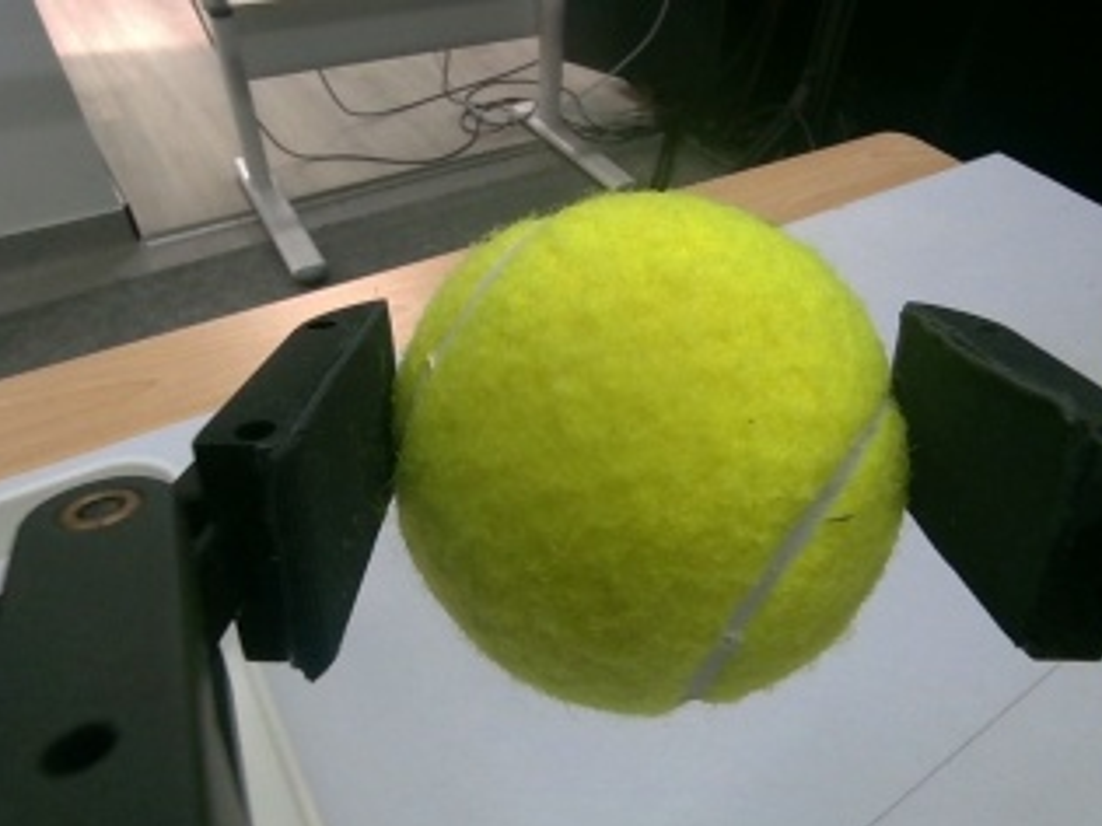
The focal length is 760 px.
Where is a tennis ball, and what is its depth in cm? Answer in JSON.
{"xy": [648, 425], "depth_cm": 8.6}
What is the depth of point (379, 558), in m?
0.314
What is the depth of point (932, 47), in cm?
141.0
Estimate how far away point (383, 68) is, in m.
2.371
